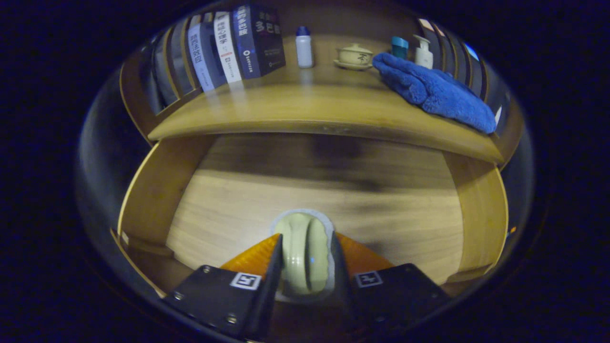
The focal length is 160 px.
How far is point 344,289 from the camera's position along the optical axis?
6.2 centimetres

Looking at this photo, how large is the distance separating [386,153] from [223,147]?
31.0 centimetres

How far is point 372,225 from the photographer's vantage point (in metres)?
0.182

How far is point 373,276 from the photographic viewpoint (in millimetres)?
63

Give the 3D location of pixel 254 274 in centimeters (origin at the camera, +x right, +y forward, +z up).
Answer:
(-3.3, 7.4, -6.8)

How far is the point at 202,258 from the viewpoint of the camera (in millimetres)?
156

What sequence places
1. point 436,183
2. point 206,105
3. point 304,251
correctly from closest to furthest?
1. point 304,251
2. point 206,105
3. point 436,183

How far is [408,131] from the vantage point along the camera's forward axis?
10.9cm

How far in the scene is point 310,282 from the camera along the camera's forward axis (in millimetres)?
108

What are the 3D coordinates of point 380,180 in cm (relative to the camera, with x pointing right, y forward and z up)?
(10.8, 21.9, -0.5)

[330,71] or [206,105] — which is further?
[330,71]

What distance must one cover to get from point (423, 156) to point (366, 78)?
19.6 centimetres

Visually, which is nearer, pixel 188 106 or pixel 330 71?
pixel 188 106

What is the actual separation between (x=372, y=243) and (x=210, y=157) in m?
0.322

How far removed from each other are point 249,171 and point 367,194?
186mm

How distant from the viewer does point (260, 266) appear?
0.085 metres

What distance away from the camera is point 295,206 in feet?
0.667
